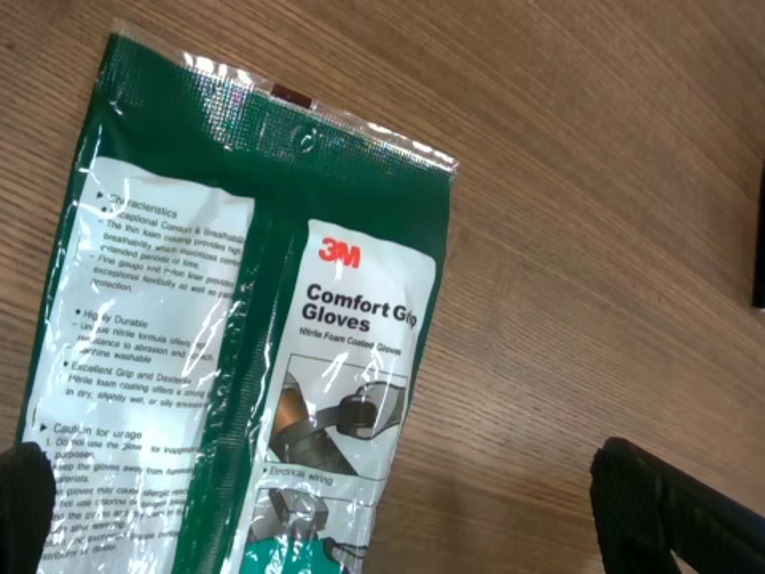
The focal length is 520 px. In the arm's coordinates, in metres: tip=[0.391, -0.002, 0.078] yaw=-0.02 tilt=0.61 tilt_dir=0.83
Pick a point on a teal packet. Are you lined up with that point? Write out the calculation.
Teal packet: pixel (249, 247)
Spot straight below the gripper: (215, 387)
Error right in the image ≈ 0.011 m
Error up in the image ≈ 0.045 m
Image right, in the arm's axes = (cos(yaw), sin(yaw)) = (cos(-0.02), sin(-0.02)) = (1.000, -0.020)
Image up, in the arm's axes = (-sin(yaw), cos(yaw)) = (0.020, 1.000)
Move = error right * image right + error up * image up = 0.011 * (1.000, -0.020) + 0.045 * (0.020, 1.000) = (0.012, 0.045) m
New position = tip + move = (0.391, -0.002) + (0.012, 0.045) = (0.403, 0.043) m
Length of the move = sqrt(0.012^2 + 0.045^2) = 0.047 m
Lined up (within 0.02 m)? 0.047 >= 0.02, so no
